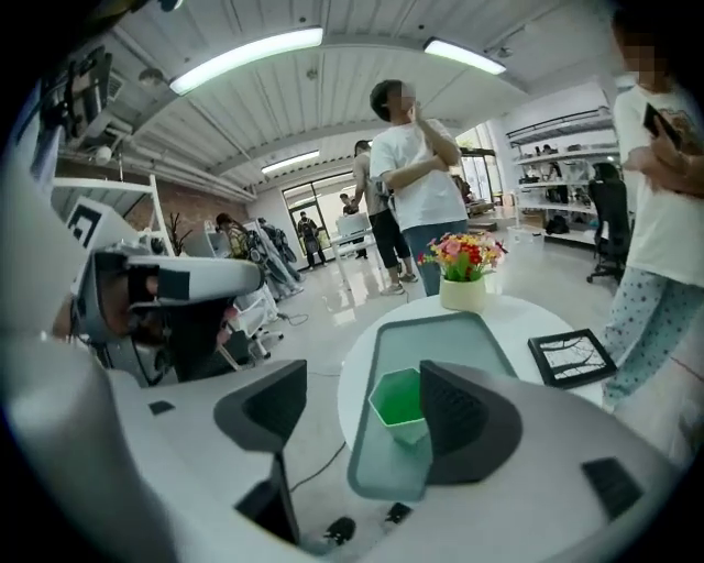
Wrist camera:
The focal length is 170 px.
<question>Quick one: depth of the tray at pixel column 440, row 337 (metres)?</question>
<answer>Approximately 0.32 metres</answer>
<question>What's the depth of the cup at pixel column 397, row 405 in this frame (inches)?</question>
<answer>Approximately 7 inches</answer>
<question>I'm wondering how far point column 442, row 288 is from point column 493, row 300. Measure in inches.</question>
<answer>Approximately 6 inches</answer>
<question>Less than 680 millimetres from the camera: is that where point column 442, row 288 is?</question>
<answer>Yes</answer>
